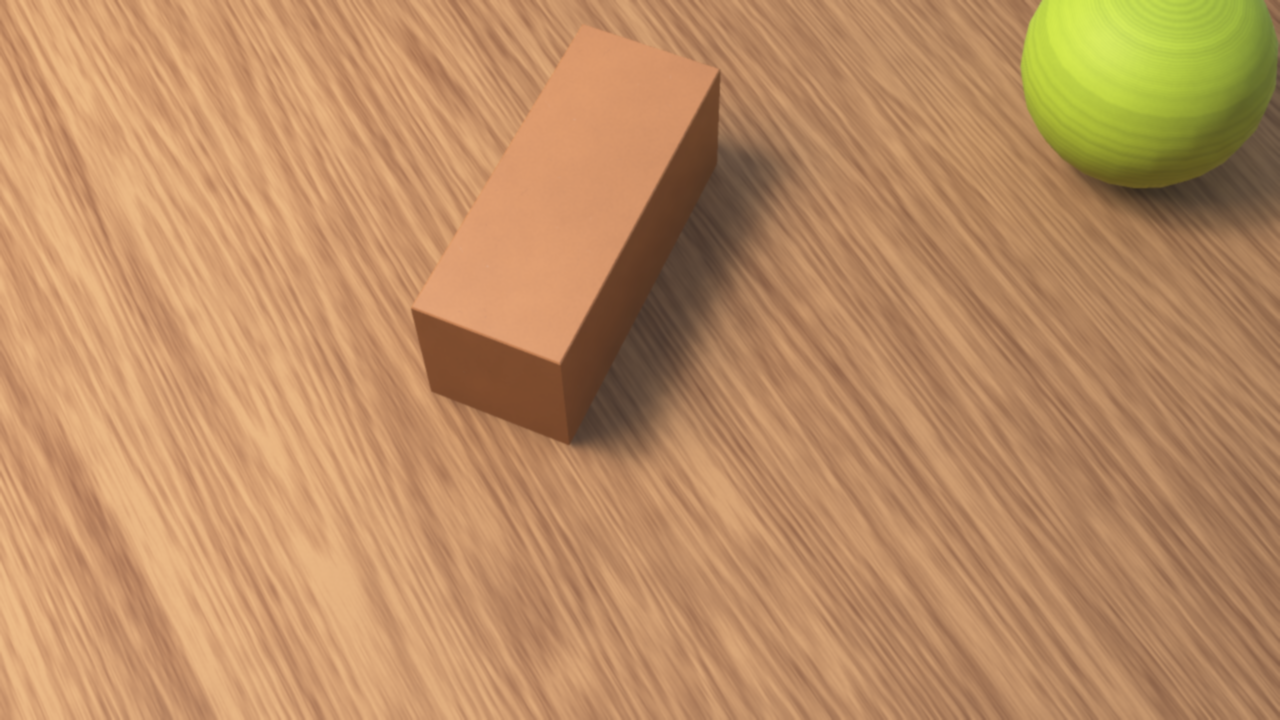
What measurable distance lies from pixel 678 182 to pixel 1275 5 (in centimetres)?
21.9

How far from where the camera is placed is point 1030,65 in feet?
1.631

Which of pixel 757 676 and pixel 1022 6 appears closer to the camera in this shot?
pixel 757 676

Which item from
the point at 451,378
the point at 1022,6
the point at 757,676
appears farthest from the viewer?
the point at 1022,6

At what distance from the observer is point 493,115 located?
0.540 meters

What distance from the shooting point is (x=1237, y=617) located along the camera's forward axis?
45.0 centimetres

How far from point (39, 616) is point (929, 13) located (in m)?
0.331

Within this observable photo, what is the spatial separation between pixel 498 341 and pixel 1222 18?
0.219m

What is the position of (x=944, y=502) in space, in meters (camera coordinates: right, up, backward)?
(0.084, -0.039, -0.468)

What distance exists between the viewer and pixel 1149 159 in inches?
19.05

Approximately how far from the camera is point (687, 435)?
1.575ft

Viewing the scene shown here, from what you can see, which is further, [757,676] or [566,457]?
[566,457]

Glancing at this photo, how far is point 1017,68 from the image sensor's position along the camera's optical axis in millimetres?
546

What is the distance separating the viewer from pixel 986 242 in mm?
512

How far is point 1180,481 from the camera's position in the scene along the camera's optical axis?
1.543ft

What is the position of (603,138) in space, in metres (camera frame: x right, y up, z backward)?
(-0.010, 0.062, -0.477)

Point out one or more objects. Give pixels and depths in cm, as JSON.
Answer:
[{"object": "block", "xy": [570, 233], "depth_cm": 46.1}]

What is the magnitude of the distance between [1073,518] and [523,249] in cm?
16.7
